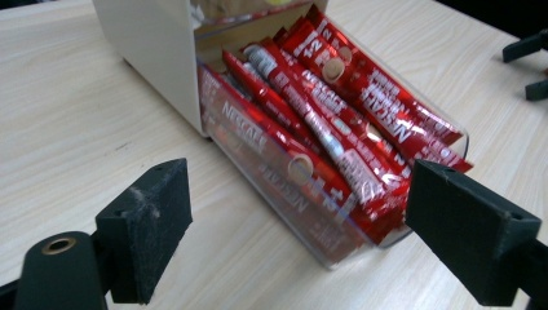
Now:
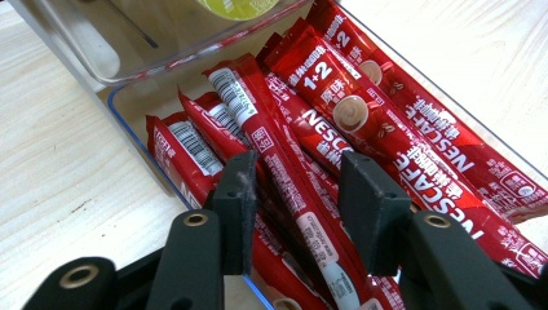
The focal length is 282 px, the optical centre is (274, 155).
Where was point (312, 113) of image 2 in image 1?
[308, 72]
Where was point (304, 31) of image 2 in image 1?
[303, 24]
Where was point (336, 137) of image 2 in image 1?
[324, 85]
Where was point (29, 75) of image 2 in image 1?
[73, 56]
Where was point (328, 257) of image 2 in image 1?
[324, 132]
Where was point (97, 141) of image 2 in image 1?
[134, 104]
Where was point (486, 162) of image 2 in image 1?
[416, 108]
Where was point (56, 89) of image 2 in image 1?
[97, 67]
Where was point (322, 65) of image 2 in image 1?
[316, 42]
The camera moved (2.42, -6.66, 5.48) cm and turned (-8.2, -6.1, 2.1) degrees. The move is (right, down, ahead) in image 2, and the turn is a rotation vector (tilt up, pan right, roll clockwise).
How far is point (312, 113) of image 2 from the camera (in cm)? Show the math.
Same point in image 1: (308, 72)
Lens distortion: small
Without the rotation = (308, 72) rotated by (8.2, 6.1, -2.1) degrees = (338, 22)
Shift in y = 22 - 113 = -91 px
Pixels from centre = 22 - 155 = -133 px
Depth = (focal length * move down - pixels from centre * move ahead) / shift = (282 * (-6.66) - (-133) * 5.48) / (-91) = (-1878.12 - (-728.84)) / (-91) = -1149.28 / (-91) = 12.6 cm
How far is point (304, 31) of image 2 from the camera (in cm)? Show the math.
Same point in image 1: (303, 24)
Lens distortion: small
Without the rotation = (303, 24) rotated by (8.2, 6.1, -2.1) degrees = (331, -33)
Shift in y = -33 - 31 = -64 px
Pixels from centre = -33 - 155 = -188 px
Depth = (focal length * move down - pixels from centre * move ahead) / shift = (282 * (-6.66) - (-188) * 5.48) / (-64) = (-1878.12 - (-1030.24)) / (-64) = -847.88 / (-64) = 13.2 cm
